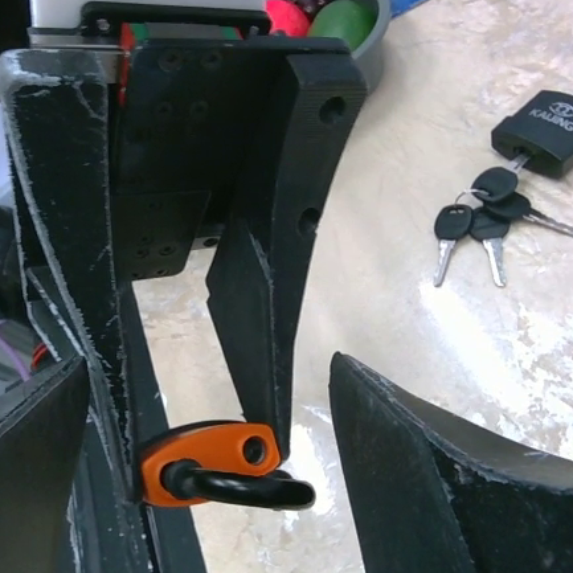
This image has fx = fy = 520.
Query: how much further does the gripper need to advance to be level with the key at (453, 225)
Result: 198 mm.
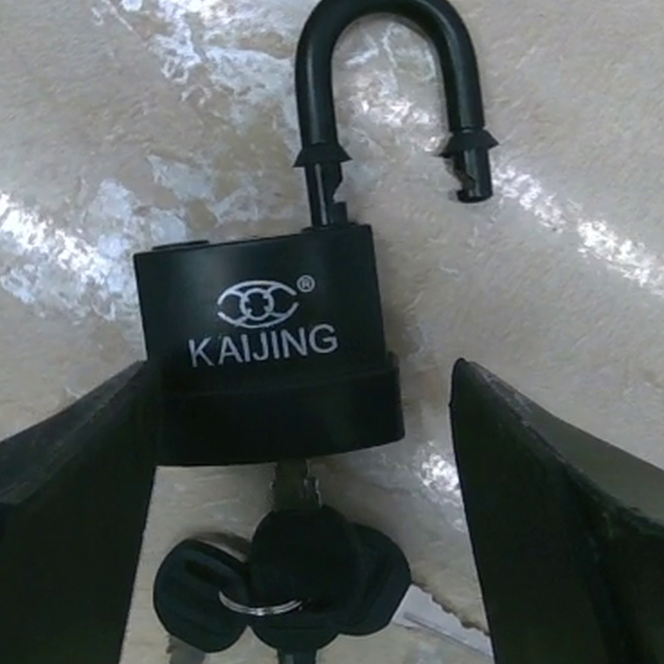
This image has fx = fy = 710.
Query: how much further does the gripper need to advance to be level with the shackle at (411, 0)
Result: 66 mm.
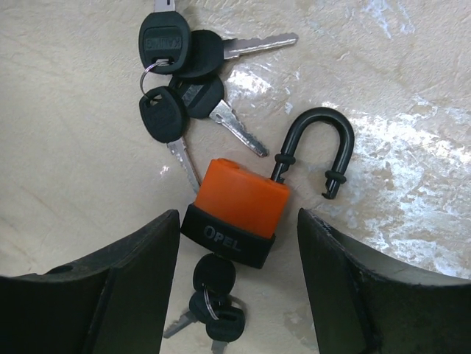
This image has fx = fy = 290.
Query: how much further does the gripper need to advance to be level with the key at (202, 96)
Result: 46 mm.
